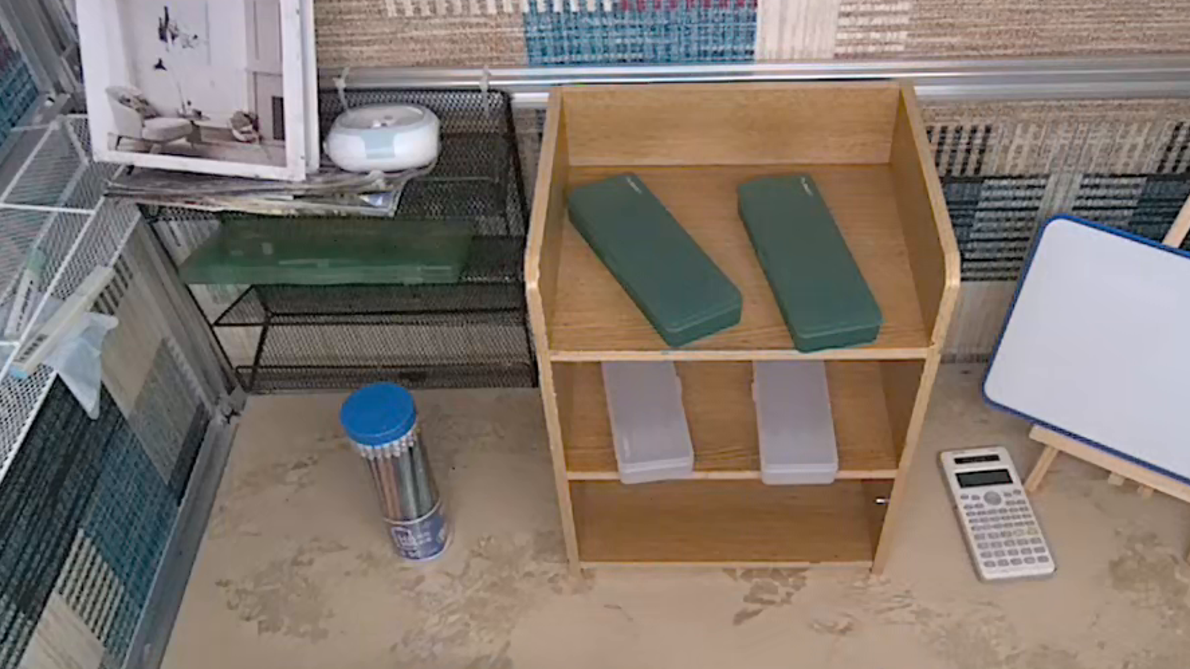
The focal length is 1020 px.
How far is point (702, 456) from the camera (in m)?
0.919
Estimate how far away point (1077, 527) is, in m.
1.087
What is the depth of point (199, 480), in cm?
120.7
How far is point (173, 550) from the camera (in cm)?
114.4
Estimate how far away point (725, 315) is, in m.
0.807
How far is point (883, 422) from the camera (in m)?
0.953
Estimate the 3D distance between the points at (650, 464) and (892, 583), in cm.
30.6
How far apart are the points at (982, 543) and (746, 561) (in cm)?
24.9
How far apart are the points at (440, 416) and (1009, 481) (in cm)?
65.2
